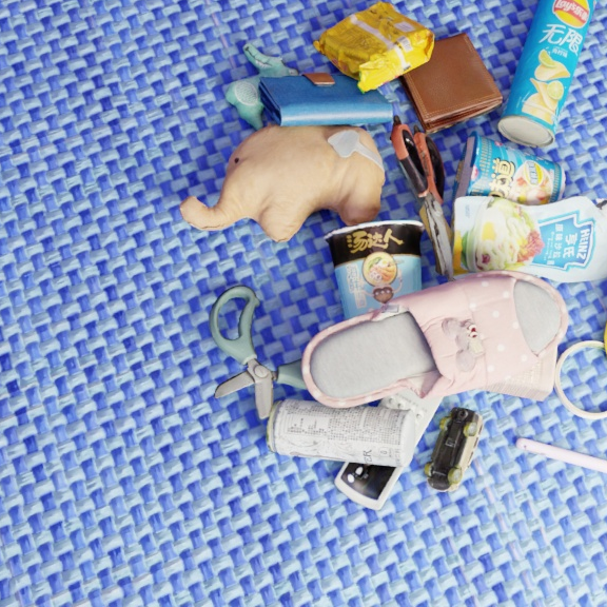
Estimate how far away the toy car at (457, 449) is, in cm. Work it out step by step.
Edges: (467, 408), (439, 491)
True span ≈ 9.2 cm
Span in pixels = sqrt((467 - 439)^2 + (491 - 408)^2) = 88 px
Focal length ≈ 970 px
Depth = focal length * true span / span in pixels = 970 * 9.2 / 88 = 101.4 cm
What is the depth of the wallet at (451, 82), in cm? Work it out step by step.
Edges: (435, 40), (470, 118)
True span ≈ 10.2 cm
Span in pixels = sqrt((470 - 435)^2 + (118 - 40)^2) = 85 px
Depth = focal length * true span / span in pixels = 970 * 10.2 / 85 = 116.4 cm
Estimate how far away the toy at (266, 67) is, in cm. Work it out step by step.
Edges: (279, 57), (240, 117)
True span ≈ 8.4 cm
Span in pixels = sqrt((279 - 240)^2 + (117 - 57)^2) = 72 px
Depth = focal length * true span / span in pixels = 970 * 8.4 / 72 = 113.2 cm
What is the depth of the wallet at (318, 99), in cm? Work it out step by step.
Edges: (261, 101), (390, 102)
True span ≈ 14.7 cm
Span in pixels = sqrt((390 - 261)^2 + (102 - 101)^2) = 129 px
Depth = focal length * true span / span in pixels = 970 * 14.7 / 129 = 110.5 cm
